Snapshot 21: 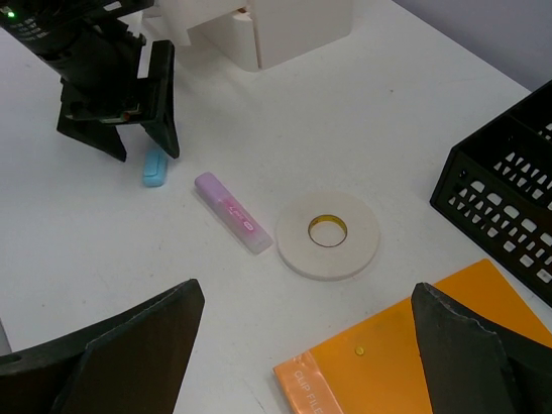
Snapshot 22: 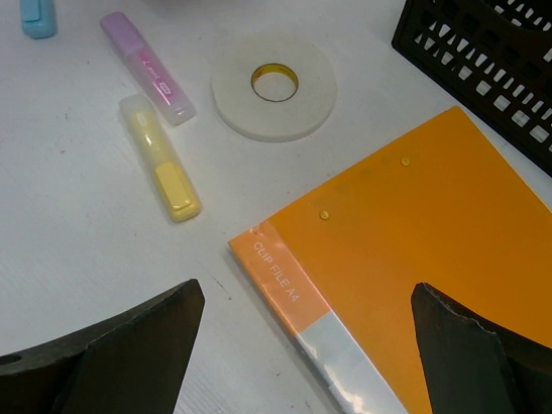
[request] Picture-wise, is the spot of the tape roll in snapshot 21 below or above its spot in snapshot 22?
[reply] below
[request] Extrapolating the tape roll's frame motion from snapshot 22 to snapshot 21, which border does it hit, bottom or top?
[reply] bottom
